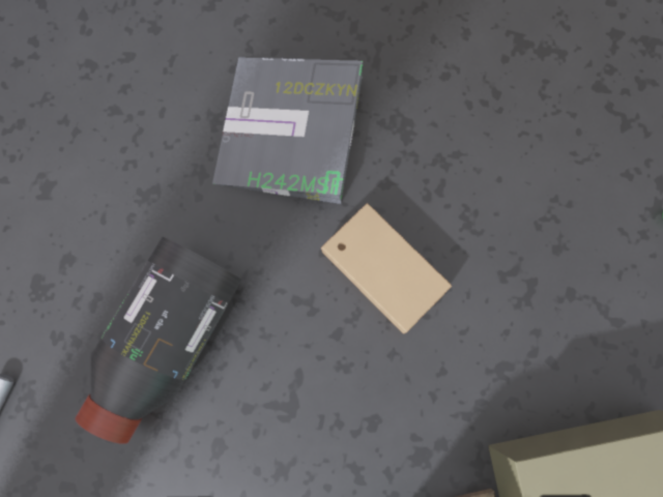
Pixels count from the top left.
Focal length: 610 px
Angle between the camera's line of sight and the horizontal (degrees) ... 79
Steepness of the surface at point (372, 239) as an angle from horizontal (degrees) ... 0
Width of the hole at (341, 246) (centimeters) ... 0.5
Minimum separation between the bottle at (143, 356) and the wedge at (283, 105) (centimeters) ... 4.5
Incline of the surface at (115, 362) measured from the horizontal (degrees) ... 11
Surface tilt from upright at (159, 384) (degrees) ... 41
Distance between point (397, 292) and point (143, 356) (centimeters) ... 13.8
